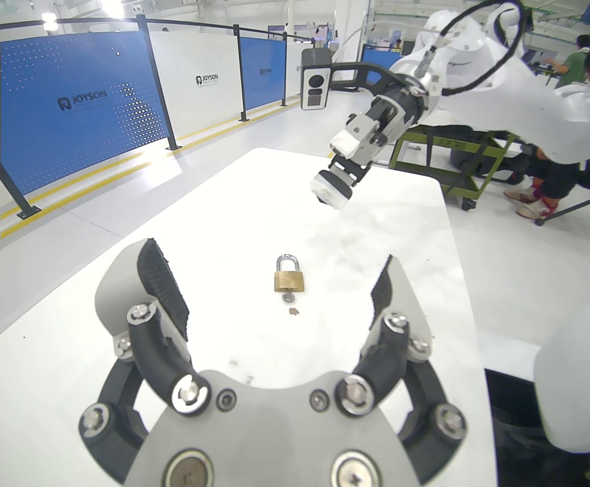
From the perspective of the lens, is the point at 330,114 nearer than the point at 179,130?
No

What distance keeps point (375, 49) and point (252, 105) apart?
3074mm

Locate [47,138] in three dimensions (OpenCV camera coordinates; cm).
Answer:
(-168.8, -78.4, 145.9)

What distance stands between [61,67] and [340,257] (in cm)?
230.9

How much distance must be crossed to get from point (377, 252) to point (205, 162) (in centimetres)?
219.9

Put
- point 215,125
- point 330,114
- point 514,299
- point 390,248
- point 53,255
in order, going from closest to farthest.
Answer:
point 390,248
point 514,299
point 53,255
point 215,125
point 330,114

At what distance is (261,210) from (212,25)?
3.28 meters

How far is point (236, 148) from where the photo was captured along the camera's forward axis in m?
2.52

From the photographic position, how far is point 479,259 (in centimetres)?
131.0

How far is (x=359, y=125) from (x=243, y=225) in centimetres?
28.4

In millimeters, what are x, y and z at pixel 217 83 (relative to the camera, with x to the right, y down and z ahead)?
(-786, -2084, 2738)

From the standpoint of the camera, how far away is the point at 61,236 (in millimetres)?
1325

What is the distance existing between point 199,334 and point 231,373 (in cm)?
6.6

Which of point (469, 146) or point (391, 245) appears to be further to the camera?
point (469, 146)

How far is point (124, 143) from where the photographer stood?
198.1cm

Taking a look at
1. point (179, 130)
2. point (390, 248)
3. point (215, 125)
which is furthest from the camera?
point (215, 125)

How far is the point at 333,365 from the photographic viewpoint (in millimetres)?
252

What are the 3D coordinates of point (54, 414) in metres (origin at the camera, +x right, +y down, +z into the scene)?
(-0.234, 0.176, 0.201)

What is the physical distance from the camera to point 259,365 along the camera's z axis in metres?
0.25

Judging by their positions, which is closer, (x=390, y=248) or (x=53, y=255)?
(x=390, y=248)

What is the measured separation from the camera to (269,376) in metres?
0.24

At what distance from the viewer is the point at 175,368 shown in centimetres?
6.6

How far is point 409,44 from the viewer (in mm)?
3518
